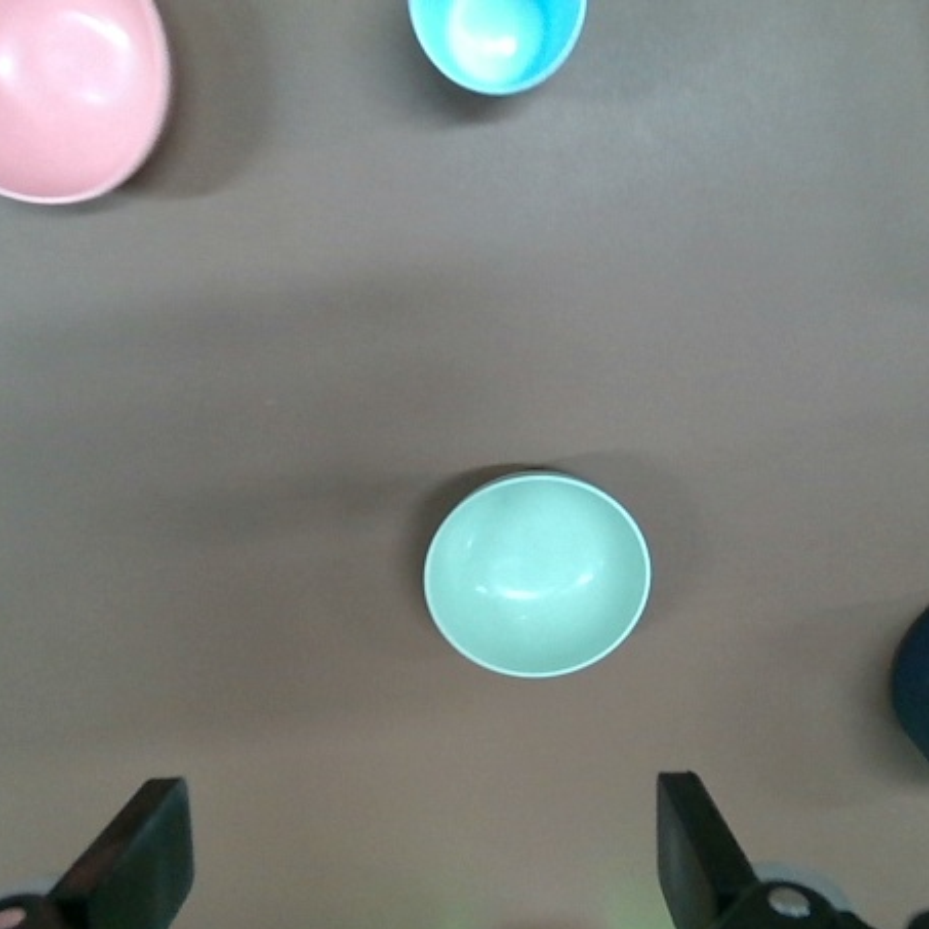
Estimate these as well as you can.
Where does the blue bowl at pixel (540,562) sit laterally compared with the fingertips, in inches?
2.1in to the right
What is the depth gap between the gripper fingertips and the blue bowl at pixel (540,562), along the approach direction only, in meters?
~0.356m
